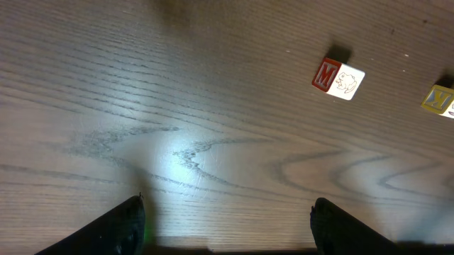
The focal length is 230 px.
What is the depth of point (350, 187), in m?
0.339
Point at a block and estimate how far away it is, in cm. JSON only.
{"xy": [338, 78], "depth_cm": 21.3}
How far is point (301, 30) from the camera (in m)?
0.216
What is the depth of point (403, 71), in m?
0.264
